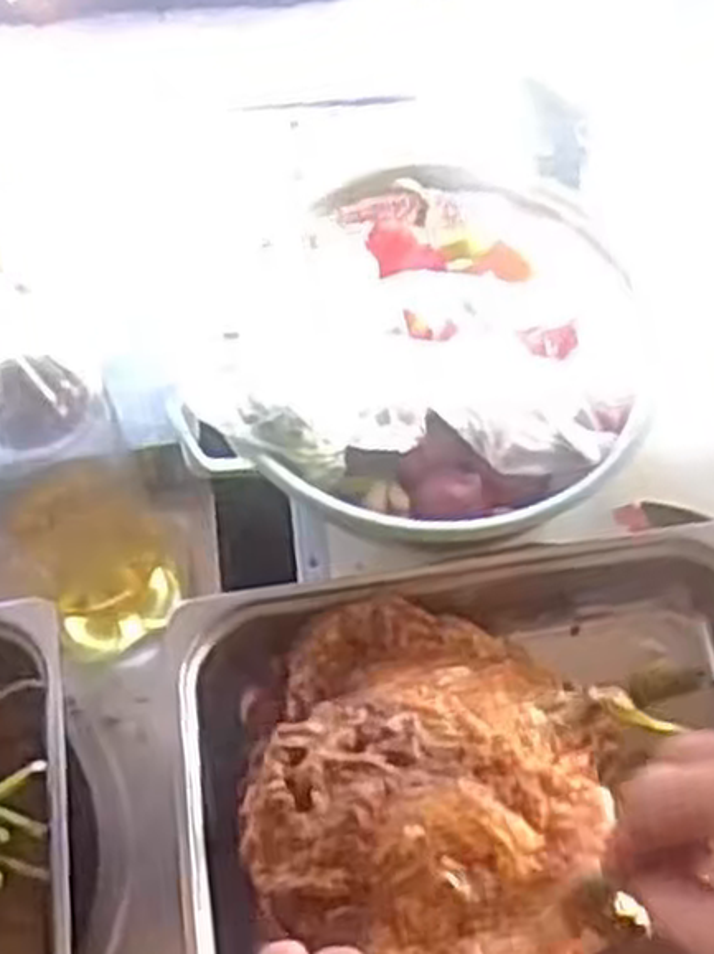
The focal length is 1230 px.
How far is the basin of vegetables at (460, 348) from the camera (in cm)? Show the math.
Endpoints: (190, 351), (654, 351)
Real size: about 28.6 cm
Size in pixels = 654 - 190 = 464 px
Depth = focal length * real size / size in pixels = 1230 * 28.6 / 464 = 75.8 cm
